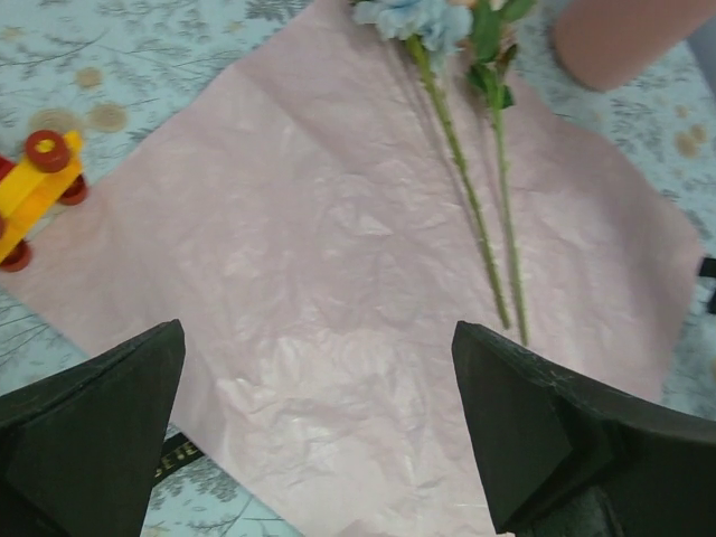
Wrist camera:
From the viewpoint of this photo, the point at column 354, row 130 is 47.1 centimeters away.
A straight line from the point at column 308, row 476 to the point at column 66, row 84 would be 37.1 centimeters long.
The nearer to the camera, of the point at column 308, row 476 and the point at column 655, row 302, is the point at column 308, row 476.
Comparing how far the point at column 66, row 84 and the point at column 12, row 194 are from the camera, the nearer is the point at column 12, row 194.
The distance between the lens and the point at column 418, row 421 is 41.7 centimeters.
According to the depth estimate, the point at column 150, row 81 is 40.6 centimeters from the camera.
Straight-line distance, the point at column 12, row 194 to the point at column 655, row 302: 62.9 centimeters.
